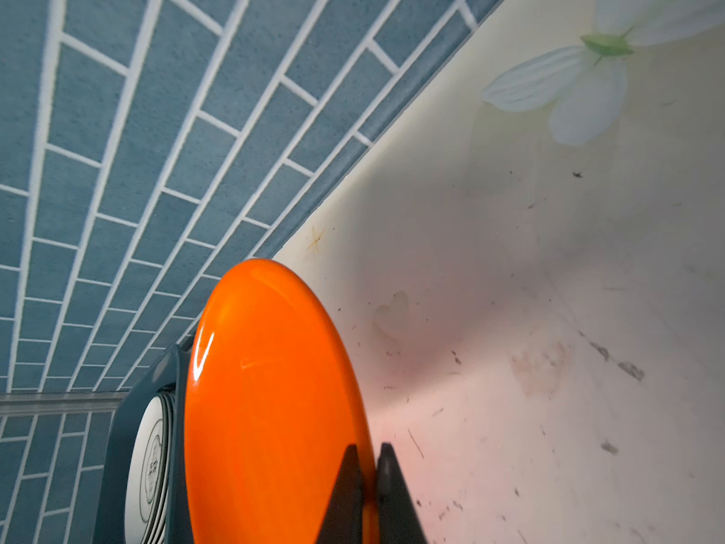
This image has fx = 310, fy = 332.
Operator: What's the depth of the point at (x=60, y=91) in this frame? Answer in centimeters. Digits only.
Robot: 23.5
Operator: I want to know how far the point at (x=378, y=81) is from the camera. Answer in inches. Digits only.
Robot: 11.1
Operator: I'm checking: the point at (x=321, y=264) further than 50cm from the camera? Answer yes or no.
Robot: No
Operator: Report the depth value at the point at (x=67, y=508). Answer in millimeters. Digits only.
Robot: 574
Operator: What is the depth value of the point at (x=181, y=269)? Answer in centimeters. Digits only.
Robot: 42.1
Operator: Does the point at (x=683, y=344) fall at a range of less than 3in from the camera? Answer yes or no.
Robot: No
